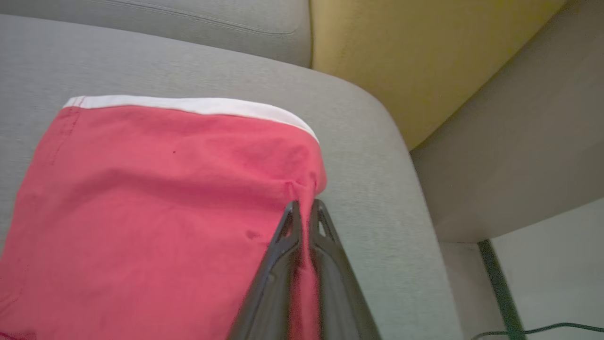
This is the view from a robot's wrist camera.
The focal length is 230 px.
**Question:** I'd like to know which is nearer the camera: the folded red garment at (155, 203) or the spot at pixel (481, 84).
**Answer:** folded red garment at (155, 203)

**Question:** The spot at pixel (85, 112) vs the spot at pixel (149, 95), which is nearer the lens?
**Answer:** spot at pixel (85, 112)

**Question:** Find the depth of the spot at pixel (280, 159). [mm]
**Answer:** 151

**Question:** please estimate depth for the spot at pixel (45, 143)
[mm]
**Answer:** 136

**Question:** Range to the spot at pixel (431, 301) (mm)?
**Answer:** 188

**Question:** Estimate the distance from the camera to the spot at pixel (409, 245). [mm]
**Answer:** 208

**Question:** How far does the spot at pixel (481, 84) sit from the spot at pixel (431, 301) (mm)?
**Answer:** 410

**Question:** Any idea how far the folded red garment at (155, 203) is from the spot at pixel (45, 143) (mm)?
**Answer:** 82

